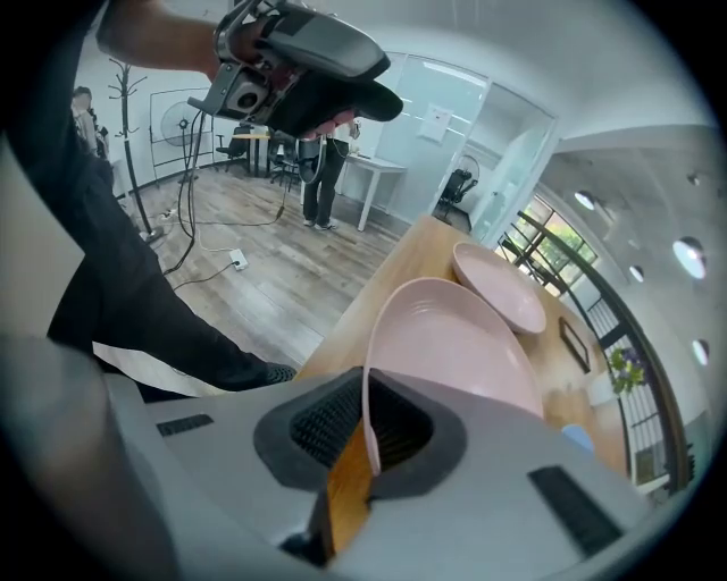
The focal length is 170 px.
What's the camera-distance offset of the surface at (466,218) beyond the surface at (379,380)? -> 4030 millimeters
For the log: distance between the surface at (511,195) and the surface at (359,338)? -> 2889 millimeters
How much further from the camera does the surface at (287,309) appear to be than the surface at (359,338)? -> 850 millimeters
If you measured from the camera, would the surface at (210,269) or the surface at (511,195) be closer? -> the surface at (210,269)
